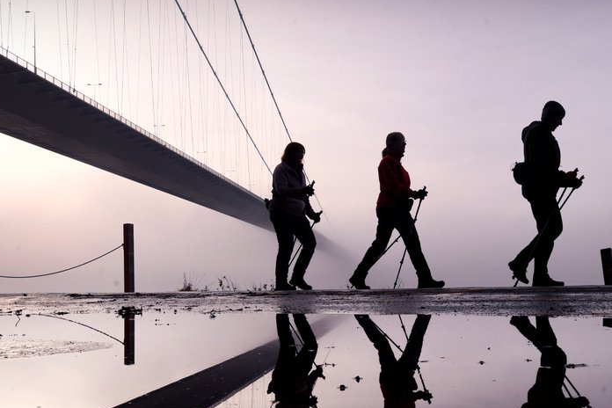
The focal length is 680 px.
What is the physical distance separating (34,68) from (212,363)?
29.8 metres

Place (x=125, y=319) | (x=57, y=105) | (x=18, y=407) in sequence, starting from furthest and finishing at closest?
(x=57, y=105) → (x=125, y=319) → (x=18, y=407)

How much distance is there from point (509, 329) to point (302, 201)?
5707mm

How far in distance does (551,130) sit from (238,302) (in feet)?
13.6

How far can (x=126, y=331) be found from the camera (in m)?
4.75

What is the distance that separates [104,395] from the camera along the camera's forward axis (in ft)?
7.68

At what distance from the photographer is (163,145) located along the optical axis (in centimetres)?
3579

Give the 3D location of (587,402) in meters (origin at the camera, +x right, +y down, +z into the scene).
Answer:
(0.77, 0.54, 1.79)

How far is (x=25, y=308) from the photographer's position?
8.04 metres

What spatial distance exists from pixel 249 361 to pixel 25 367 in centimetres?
101

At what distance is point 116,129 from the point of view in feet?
111

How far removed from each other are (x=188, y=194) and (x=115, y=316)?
36136 mm

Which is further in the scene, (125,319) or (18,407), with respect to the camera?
(125,319)

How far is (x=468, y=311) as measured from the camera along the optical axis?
5.40 meters

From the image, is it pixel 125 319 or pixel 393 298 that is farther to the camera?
pixel 393 298

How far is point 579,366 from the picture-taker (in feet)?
7.99

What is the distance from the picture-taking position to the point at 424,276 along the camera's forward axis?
362 inches

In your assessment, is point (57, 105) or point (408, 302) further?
point (57, 105)

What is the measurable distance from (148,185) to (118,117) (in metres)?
8.04

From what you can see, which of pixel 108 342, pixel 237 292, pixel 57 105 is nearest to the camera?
pixel 108 342

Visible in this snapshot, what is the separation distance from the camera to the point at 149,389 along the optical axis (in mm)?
2413

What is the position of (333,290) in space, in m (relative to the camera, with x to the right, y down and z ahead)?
(0.37, 1.15, 9.02)

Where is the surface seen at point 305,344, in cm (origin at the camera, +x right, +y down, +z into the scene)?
(0, 73, 352)
